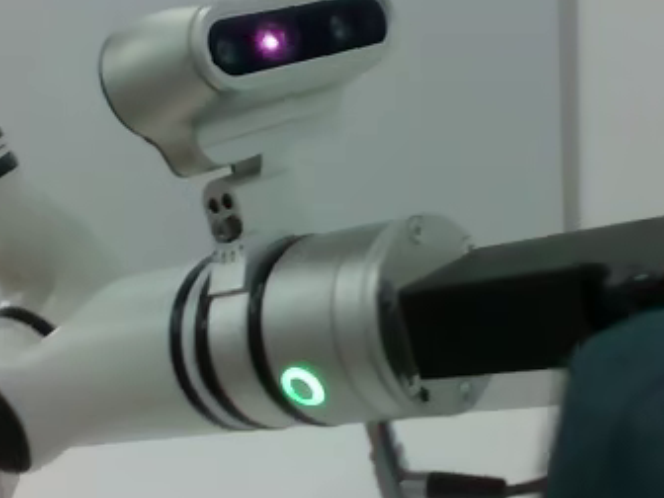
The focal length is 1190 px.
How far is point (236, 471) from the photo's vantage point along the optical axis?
730mm

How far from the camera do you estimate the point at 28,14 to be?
1.202m

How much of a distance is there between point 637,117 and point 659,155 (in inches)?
2.45

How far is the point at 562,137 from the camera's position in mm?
1246

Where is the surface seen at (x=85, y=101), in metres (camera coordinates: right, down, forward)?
(-0.254, -0.152, 1.232)

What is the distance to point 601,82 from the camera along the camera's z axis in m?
1.172

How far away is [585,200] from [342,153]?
0.255m

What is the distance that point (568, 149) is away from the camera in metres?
1.244

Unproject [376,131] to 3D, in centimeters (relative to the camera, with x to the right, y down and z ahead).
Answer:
(4.7, -12.4, 125.3)

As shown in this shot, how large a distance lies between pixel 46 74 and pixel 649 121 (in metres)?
0.594

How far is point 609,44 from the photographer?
3.757 feet

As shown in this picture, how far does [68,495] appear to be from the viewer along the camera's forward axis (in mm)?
707

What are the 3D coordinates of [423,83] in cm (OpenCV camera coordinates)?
(9.6, -17.2, 124.5)

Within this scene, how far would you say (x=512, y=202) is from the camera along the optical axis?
1.270m

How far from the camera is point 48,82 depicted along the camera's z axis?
47.91 inches
